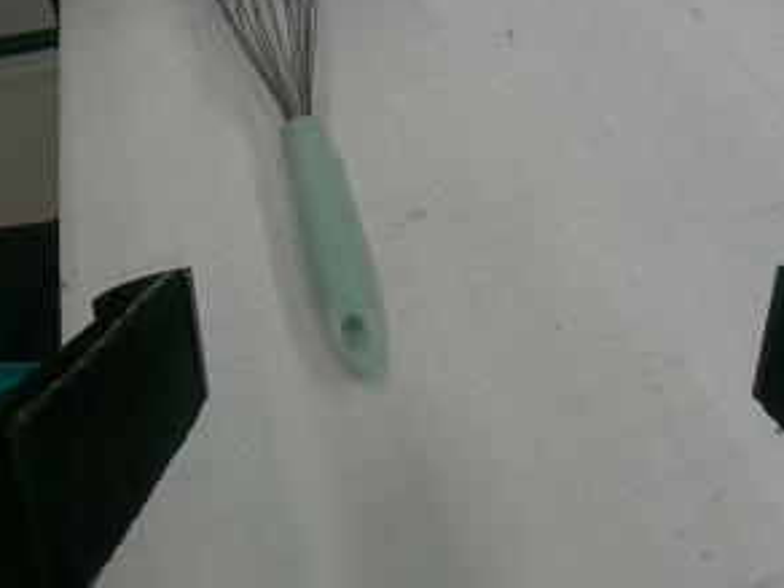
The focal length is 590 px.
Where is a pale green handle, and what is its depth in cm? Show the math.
Position in the image: (334, 248)
Edges: (303, 254), (363, 239)
Size in the image = √((363 − 303)² + (254 − 239)²) = 62 px
Actual size ≈ 2.6 cm
Distance from the camera = focal length × actual size ÷ size in the image = 590 × 2.6 ÷ 62 = 24.7 cm
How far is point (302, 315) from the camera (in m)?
0.25
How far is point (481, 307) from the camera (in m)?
0.25
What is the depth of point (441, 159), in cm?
29.6
